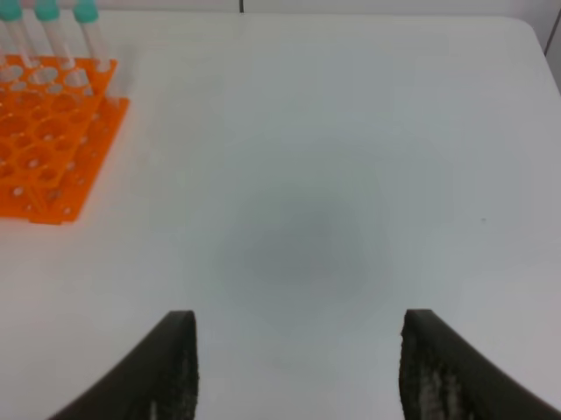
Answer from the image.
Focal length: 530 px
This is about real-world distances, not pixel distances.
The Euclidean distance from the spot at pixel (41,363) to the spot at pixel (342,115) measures 36.0 centimeters.
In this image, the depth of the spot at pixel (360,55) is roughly 63.2 centimeters.
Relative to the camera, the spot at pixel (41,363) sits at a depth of 38.3 centimeters.
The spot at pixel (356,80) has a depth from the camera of 60.1 centimeters.
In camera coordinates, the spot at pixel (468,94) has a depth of 58.1 centimeters.
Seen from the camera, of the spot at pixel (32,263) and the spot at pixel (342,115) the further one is the spot at pixel (342,115).
